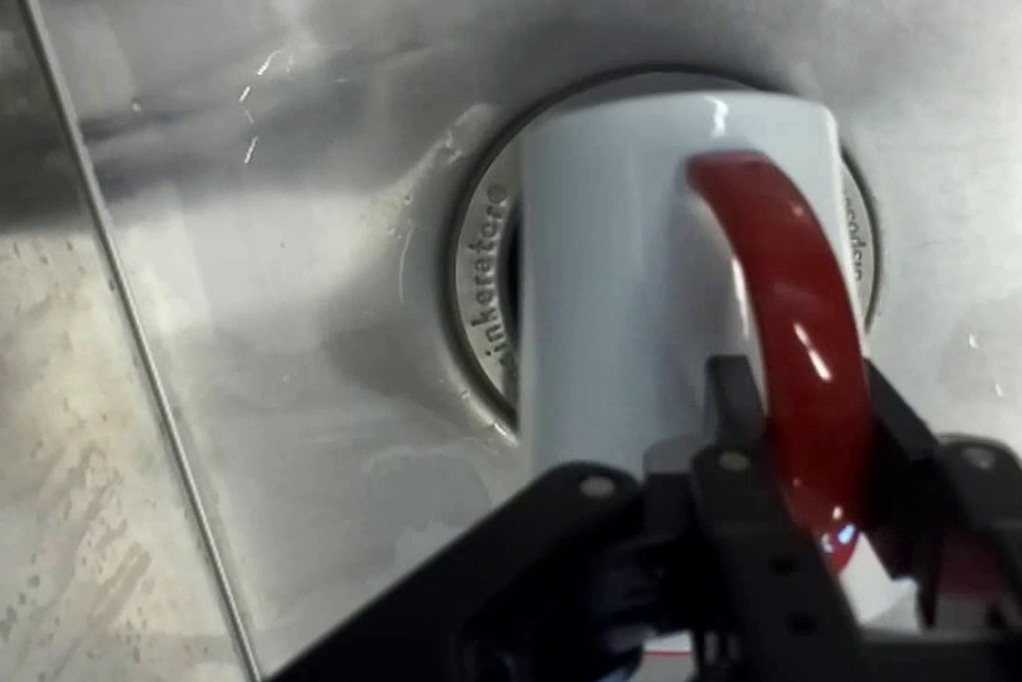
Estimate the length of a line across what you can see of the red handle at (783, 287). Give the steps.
Physical size ~ 6.7 cm
Edges: (743, 152), (857, 531)
Apparent size = sqrt((857 - 743)**2 + (531 - 152)**2) = 396 px
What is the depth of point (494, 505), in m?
0.28
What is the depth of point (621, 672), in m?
0.12
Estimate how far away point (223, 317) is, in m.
0.26
